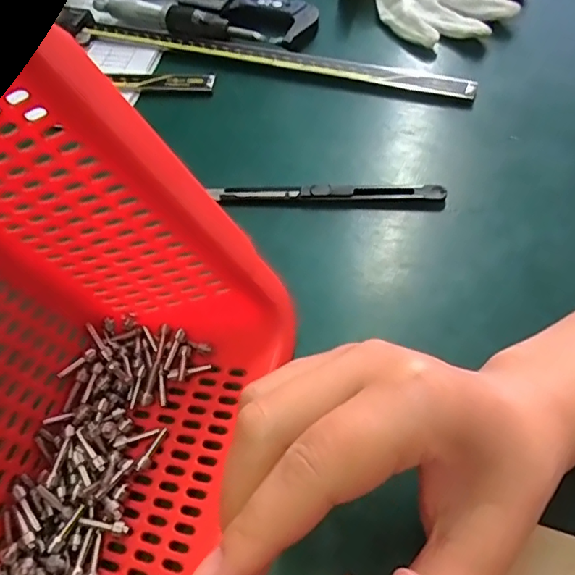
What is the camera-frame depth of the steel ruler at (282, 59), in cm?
40.3
